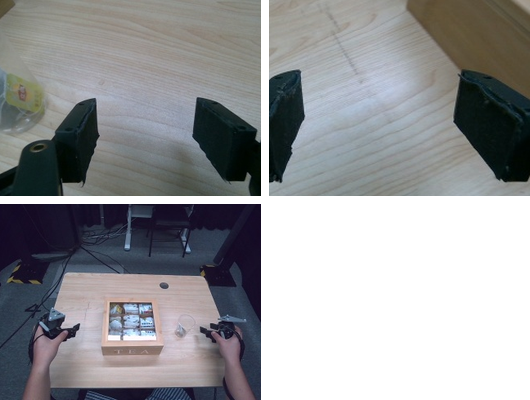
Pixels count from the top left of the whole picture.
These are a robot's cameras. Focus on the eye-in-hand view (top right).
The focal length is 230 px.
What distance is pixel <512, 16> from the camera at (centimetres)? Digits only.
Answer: 16.8
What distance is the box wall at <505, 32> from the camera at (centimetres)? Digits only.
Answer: 17.7
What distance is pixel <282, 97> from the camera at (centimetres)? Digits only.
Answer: 7.8
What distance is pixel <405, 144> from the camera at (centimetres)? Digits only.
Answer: 18.9
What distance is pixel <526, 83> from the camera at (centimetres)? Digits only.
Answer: 18.2
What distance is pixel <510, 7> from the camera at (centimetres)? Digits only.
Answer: 16.6
